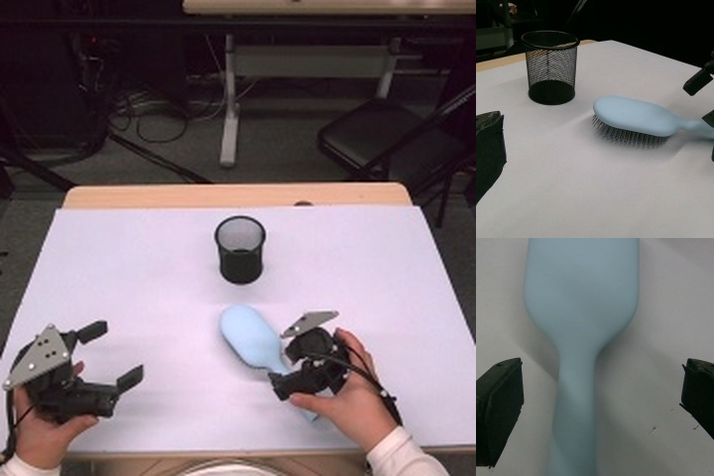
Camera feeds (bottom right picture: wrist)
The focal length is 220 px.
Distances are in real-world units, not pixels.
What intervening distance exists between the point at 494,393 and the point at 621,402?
95 millimetres

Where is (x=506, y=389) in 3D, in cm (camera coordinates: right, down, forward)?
(-3.2, 1.2, 7.7)

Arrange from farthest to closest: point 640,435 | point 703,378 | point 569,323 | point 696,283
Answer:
point 696,283, point 640,435, point 569,323, point 703,378

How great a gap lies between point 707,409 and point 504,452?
0.386 feet

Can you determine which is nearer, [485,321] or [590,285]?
[590,285]

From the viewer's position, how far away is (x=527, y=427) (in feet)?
0.449

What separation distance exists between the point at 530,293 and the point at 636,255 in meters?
0.070

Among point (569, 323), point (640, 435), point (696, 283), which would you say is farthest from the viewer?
point (696, 283)

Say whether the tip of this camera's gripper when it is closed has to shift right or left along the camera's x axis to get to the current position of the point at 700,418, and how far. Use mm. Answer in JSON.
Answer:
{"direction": "right", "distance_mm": 39}

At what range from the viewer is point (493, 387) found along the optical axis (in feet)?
0.229

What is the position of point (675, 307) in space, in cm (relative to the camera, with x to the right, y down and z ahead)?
(6.2, -3.8, 17.0)

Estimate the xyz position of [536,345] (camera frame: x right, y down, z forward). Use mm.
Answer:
(-42, -8, 152)

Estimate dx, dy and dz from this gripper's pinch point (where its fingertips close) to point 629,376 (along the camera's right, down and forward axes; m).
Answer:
(0.021, 0.007, 0.039)

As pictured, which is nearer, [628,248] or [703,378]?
[703,378]

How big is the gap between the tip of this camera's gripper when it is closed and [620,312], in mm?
37

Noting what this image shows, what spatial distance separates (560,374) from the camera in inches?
4.77

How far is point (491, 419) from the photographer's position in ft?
0.216

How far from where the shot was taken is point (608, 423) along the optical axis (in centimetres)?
14.2

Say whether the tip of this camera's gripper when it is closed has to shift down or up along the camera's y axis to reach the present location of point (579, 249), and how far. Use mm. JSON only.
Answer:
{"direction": "up", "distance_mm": 71}

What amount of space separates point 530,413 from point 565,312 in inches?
2.76

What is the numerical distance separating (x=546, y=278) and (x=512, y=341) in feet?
0.177

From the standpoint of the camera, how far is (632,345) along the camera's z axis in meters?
0.158

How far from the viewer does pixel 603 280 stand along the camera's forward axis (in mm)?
126

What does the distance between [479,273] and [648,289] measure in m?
0.134

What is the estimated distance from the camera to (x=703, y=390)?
86mm

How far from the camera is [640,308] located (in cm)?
16.7

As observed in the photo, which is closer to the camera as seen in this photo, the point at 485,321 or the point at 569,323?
the point at 569,323
